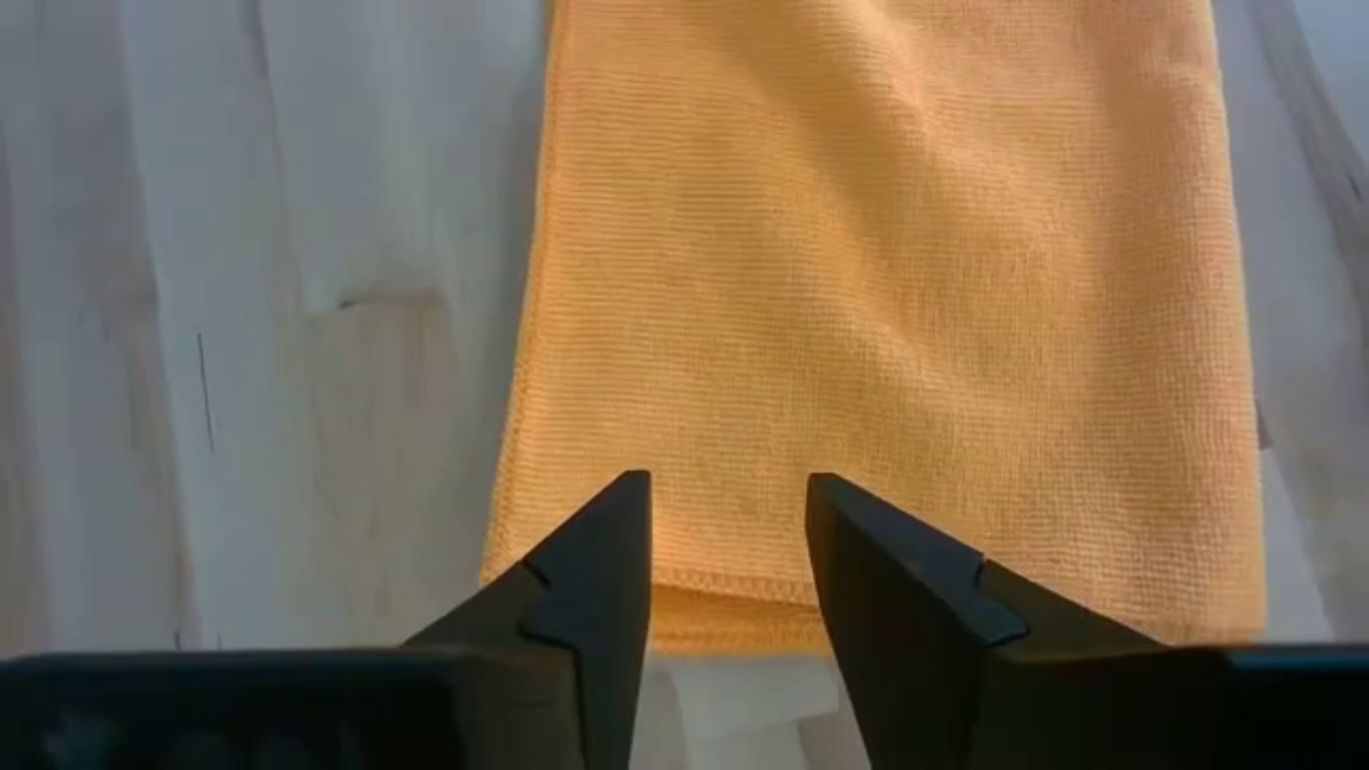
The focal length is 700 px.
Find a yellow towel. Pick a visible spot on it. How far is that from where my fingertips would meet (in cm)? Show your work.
Where the fingertips would meet: at (747, 499), depth ≈ 10.9 cm
Yellow towel: at (886, 276), depth ≈ 19.1 cm
Ahead = object depth - fingertip depth = 19.1 - 10.9 = 8.2 cm
Right of the fingertips ≈ 4.6 cm
Down from the fingertips ≈ -4.7 cm
Straight-line distance = sqrt(ahead^2 + right^2 + down^2) = sqrt(8.2^2 + 4.6^2 + (-4.7)^2) = 10.5 cm
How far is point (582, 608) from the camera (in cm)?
6.4
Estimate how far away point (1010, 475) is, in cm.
18.2
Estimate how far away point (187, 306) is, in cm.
21.1
